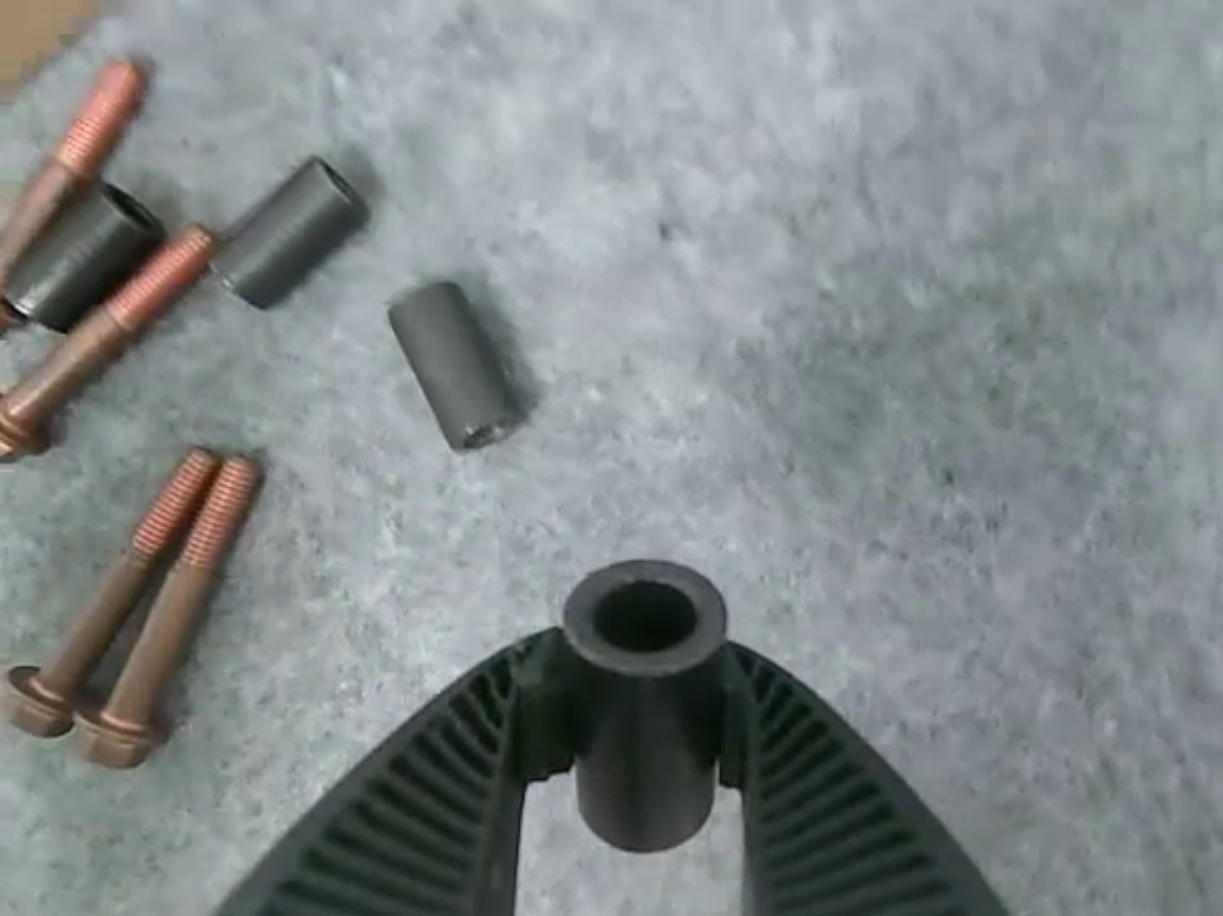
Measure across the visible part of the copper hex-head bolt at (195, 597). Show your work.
Actual size: about 6.7 cm
Opposite edges: (98, 763), (253, 500)
Size in pixels = sqrt((253 - 98)^2 + (763 - 500)^2) = 305 px
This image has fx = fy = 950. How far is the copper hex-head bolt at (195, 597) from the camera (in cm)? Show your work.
Distance from the camera = focal length * actual size / size in pixels = 950 * 6.7 / 305 = 20.9 cm
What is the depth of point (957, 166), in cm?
20.6
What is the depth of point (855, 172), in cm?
21.0
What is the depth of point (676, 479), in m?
0.213
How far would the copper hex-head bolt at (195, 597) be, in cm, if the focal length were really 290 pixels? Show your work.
Distance from the camera = focal length * actual size / size in pixels = 290 * 6.7 / 305 = 6.4 cm
